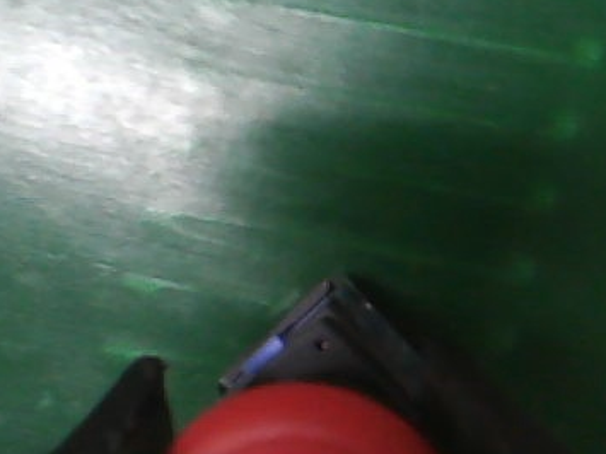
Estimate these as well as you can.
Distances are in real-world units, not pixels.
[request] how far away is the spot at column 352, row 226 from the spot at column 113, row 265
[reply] The distance is about 0.049 meters.
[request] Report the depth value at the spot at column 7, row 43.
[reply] Estimated at 0.165 meters.
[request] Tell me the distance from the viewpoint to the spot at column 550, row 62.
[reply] The camera is 0.165 meters from the spot at column 550, row 62.
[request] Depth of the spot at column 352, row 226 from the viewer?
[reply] About 0.168 meters from the camera.
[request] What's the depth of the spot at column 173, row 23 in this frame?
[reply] About 0.164 meters from the camera.
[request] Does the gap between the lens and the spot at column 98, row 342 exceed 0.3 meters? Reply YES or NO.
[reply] NO
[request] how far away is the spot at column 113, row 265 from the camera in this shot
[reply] It's roughly 0.169 meters from the lens.
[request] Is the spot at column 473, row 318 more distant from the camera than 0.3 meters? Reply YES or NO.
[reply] NO
